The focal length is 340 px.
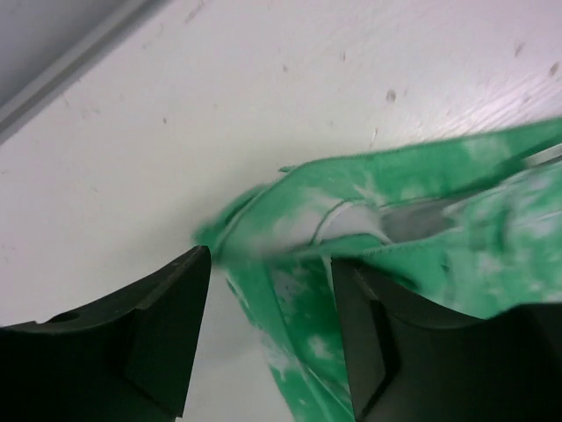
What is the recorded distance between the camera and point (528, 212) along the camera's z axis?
21.9 centimetres

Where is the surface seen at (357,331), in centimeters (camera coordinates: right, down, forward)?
(2.2, 3.3, 10.0)

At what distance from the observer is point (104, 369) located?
63mm

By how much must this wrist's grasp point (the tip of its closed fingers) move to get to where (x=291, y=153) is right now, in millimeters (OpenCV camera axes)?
(12, -64, 112)

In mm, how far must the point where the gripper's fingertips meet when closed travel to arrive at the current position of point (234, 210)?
130

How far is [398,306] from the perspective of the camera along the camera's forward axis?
3.21 inches

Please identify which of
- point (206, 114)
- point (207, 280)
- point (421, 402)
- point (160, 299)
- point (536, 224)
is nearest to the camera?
point (421, 402)

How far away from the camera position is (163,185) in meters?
0.281

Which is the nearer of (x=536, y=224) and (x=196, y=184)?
(x=536, y=224)

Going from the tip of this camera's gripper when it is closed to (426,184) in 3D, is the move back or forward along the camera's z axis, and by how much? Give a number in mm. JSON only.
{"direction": "forward", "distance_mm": 86}

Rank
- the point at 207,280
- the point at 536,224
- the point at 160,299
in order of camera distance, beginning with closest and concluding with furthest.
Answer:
the point at 160,299 < the point at 207,280 < the point at 536,224

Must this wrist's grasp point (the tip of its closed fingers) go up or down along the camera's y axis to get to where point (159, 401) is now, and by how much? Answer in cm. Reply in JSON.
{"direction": "down", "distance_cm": 3.3}

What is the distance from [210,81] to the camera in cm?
26.5

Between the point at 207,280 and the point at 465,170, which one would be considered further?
the point at 465,170

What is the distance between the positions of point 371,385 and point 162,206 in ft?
0.786

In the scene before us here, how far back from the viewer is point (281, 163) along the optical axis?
263mm

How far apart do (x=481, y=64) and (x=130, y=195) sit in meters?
0.284

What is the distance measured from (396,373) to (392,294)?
1.06 inches

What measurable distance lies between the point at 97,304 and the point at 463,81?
256 millimetres

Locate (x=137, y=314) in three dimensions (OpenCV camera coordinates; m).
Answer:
(-0.033, 0.022, 0.078)

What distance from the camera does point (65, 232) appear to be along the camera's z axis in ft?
0.991

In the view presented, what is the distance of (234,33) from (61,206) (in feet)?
0.685

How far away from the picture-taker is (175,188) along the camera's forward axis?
280mm

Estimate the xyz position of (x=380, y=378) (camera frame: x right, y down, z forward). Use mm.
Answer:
(22, 36, 76)

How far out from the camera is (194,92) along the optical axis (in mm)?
268

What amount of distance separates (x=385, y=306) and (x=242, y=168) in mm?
204

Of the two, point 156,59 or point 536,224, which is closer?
point 536,224
